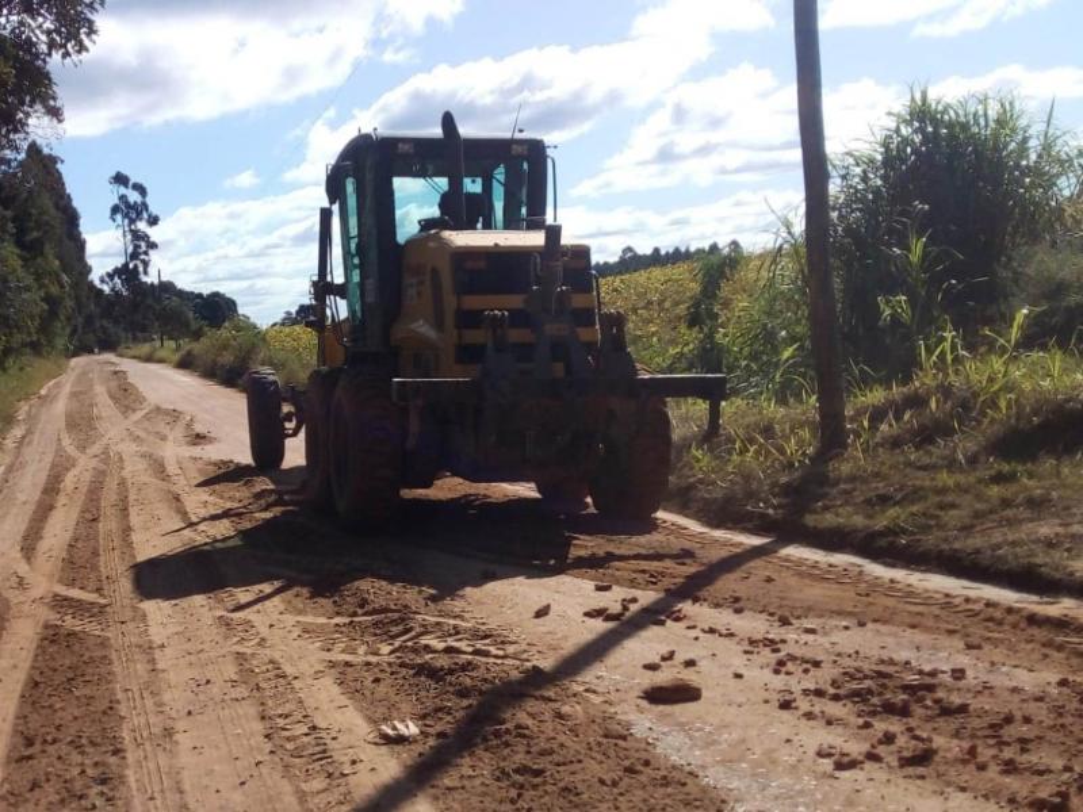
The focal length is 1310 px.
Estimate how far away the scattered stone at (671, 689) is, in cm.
554.3
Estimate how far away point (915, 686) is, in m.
5.51
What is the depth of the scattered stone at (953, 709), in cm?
518.8
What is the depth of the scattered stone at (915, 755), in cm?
468.6
